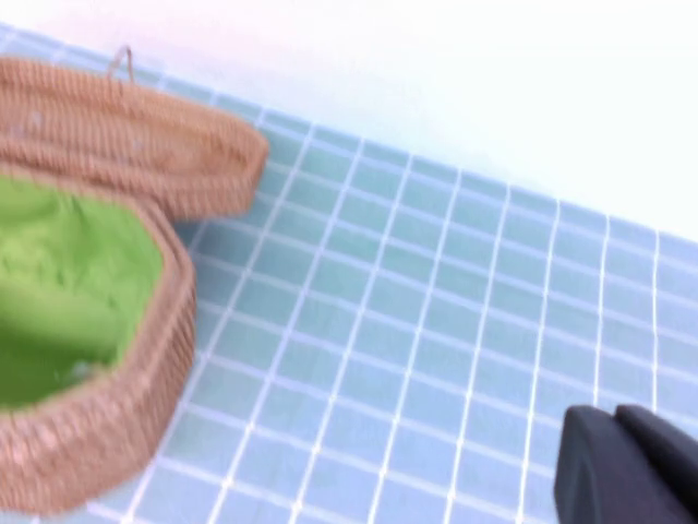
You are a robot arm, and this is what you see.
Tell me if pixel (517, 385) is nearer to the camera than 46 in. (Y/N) Y
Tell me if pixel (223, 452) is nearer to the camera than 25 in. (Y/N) Y
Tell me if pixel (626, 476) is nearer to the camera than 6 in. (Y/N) Y
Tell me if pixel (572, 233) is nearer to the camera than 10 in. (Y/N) N
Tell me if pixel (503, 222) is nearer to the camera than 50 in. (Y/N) Y
